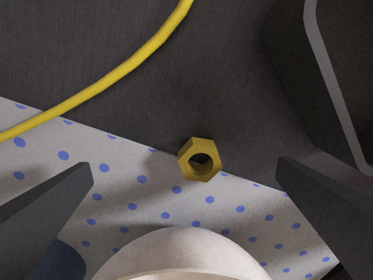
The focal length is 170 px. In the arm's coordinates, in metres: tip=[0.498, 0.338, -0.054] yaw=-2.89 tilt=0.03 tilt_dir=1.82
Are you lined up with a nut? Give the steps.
Nut: pixel (202, 169)
Where the gripper would land: (184, 163)
Gap right in the picture ≈ 0.013 m
Gap up in the picture ≈ -0.010 m
Picture right, in the arm's axes = (cos(yaw), sin(yaw)) = (cos(-2.89), sin(-2.89)) = (-0.969, -0.249)
Picture up, in the arm's axes = (-sin(yaw), cos(yaw)) = (0.249, -0.969)
Move = gap right × picture right + gap up × picture up = 0.013 × (-0.969, -0.249) + (-0.010) × (0.249, -0.969) = (-0.015, 0.006) m
Goal = tip + move = (0.498, 0.338) + (-0.015, 0.006) = (0.483, 0.344) m
Distance to move = √((-0.015)² + 0.006²) = 0.016 m
Lined up (within 0.02 m)? 0.016 < 0.02, so yes
